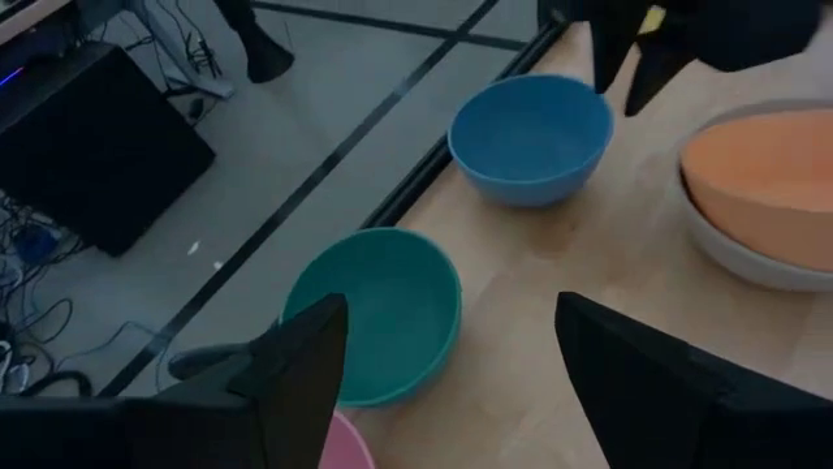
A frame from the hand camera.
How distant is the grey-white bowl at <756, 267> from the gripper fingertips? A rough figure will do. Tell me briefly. Approximately 29 cm.
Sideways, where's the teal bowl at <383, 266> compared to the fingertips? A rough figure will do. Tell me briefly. Roughly 5 cm left for the teal bowl at <383, 266>.
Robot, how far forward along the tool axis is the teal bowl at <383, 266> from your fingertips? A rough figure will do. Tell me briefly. The teal bowl at <383, 266>: 27 cm.
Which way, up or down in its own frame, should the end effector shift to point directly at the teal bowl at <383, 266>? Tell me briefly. It's down in the gripper's frame.
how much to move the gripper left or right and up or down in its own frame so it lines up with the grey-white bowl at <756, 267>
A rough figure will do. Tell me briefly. It's 23 cm right and 6 cm down.
